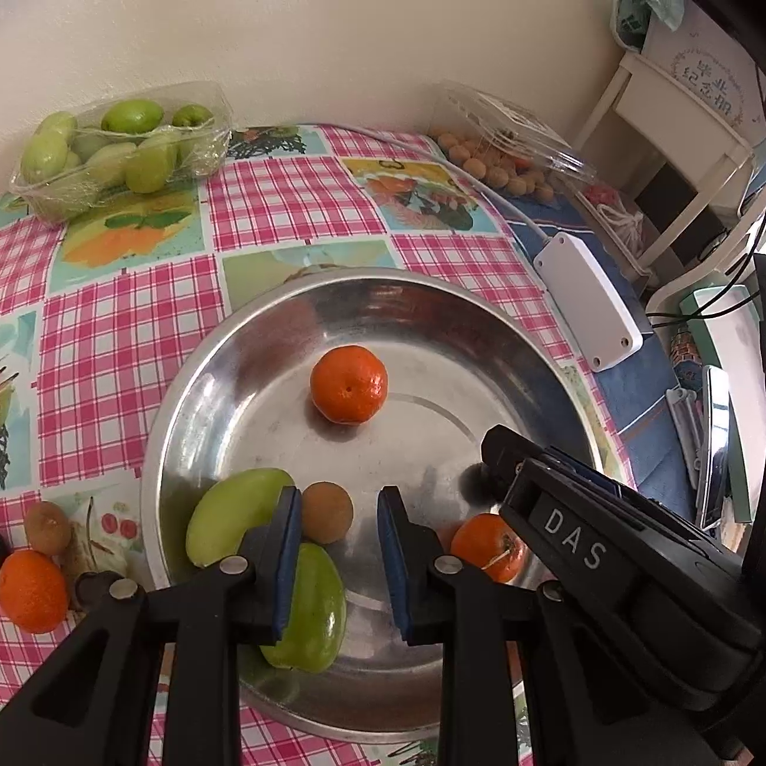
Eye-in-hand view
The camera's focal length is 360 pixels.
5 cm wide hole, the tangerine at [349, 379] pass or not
Yes.
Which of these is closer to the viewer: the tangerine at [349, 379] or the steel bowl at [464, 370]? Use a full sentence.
Of the tangerine at [349, 379] and the steel bowl at [464, 370], the lower depth value goes to the tangerine.
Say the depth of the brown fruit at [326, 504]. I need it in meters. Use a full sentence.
The depth of the brown fruit at [326, 504] is 0.148 m.
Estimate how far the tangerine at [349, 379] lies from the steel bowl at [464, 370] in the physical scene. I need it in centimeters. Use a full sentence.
A straight line from the steel bowl at [464, 370] to the tangerine at [349, 379] would be 8.5 cm long.
